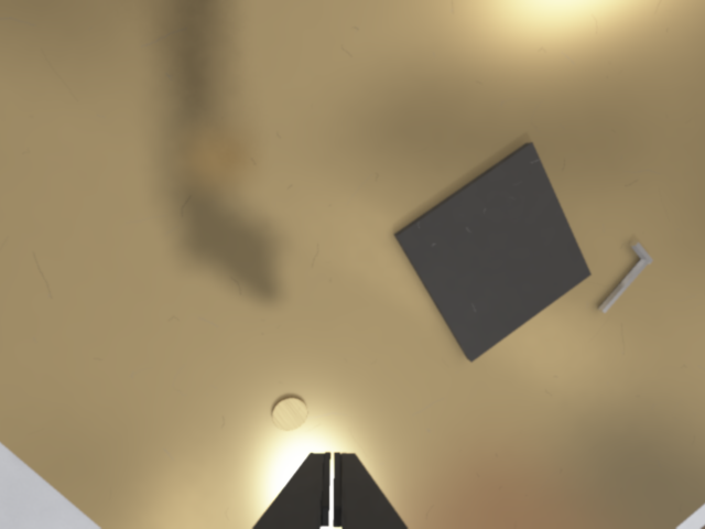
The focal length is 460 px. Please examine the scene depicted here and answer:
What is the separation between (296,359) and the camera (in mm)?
234

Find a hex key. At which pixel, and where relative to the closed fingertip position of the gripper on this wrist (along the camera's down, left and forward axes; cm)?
(628, 277), offset (-5.5, -16.9, 13.0)

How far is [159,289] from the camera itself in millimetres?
209

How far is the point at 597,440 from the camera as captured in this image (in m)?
0.30

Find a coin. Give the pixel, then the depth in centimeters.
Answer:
(289, 413), 23.7 centimeters

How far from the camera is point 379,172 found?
8.88 inches

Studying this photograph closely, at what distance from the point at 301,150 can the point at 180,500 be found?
18.7cm

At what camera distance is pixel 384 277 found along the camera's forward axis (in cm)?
23.8

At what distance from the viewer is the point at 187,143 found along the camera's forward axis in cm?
19.9

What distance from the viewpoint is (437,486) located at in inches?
10.84

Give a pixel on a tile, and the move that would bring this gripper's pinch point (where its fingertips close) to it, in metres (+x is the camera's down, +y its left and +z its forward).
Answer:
(495, 251), offset (-0.069, -0.082, 0.100)

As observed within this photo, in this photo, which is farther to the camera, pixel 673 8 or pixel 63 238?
pixel 673 8

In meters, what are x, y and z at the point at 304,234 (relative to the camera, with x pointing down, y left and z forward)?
(-0.015, 0.023, 0.222)

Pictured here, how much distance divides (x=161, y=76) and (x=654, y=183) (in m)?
0.27

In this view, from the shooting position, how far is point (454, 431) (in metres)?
0.27

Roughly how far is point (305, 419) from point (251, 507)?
58 millimetres

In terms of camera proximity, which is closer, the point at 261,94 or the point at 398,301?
the point at 261,94

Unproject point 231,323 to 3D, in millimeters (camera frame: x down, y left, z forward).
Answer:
(29, 59, 221)

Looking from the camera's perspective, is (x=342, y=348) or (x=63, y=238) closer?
(x=63, y=238)

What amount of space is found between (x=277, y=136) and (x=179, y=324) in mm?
99
